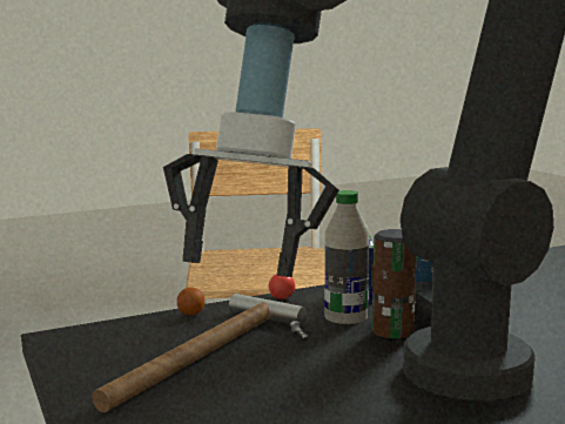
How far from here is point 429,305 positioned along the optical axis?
93.0cm

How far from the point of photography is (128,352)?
889mm

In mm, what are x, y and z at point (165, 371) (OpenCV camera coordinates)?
(-131, 178, 800)

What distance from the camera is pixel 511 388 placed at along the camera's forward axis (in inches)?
29.65

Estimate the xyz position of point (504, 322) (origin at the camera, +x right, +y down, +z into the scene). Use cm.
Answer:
(23.5, 11.7, 77.4)

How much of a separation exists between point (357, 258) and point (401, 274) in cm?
8.2

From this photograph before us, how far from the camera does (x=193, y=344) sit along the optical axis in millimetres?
851

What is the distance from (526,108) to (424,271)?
35.9 cm

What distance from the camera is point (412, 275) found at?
2.968 feet

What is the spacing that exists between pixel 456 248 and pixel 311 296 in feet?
1.268

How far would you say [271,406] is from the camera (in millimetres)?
747

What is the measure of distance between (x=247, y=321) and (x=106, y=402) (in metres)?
0.251

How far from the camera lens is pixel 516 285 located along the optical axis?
112.6 centimetres

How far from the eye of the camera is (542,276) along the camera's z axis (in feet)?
3.841
